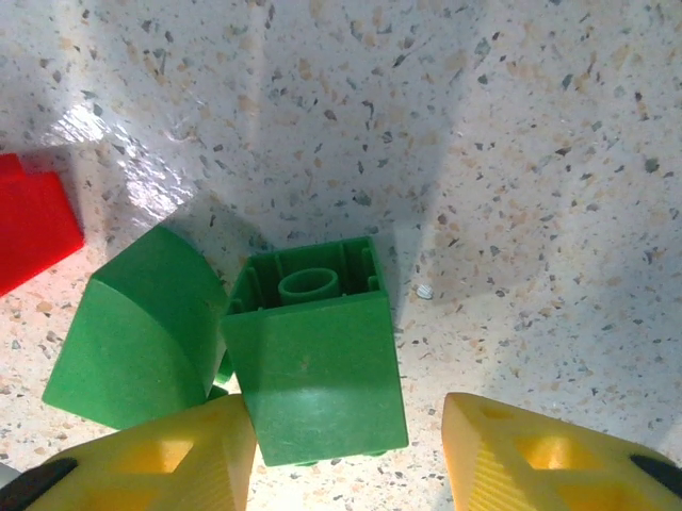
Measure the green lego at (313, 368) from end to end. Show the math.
True span ≈ 4.7 cm
Endpoints: (295, 249), (327, 457)
Apparent span = sqrt((327 - 295)^2 + (457 - 249)^2) = 210 px
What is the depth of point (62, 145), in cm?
9.4
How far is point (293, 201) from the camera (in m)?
0.10
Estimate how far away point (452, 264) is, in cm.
10.8
